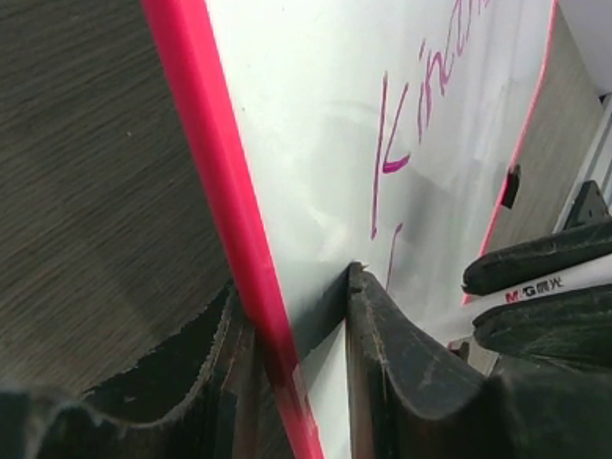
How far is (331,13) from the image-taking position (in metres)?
0.106

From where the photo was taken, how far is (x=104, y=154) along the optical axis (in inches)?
9.44

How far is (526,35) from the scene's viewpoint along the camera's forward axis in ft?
1.099

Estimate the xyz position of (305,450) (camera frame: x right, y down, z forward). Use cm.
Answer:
(0.0, 5.3, 14.9)

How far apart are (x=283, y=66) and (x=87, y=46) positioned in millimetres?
175

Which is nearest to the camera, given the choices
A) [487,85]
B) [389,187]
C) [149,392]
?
[149,392]

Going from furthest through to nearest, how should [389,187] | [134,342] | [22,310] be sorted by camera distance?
1. [134,342]
2. [22,310]
3. [389,187]

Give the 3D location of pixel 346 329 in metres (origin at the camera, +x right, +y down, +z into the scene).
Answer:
(0.010, 0.024, 0.149)

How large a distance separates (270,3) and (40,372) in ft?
0.547

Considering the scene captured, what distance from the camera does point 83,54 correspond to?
0.241m

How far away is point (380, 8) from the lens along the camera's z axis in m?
0.124

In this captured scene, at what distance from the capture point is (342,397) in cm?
16.2

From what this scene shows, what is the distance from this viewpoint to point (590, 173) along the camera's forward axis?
62.1 cm

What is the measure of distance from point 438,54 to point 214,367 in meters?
0.124

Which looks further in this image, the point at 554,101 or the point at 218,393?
the point at 554,101

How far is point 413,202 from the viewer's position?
18.5 cm

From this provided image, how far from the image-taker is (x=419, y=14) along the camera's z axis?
0.501 ft

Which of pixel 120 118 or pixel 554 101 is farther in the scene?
pixel 554 101

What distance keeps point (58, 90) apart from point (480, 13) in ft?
0.520

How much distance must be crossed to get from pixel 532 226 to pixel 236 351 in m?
0.451

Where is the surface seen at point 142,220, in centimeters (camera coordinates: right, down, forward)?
(-6.5, -0.4, 24.7)

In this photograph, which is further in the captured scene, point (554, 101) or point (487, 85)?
point (554, 101)

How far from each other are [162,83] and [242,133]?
19.0 cm
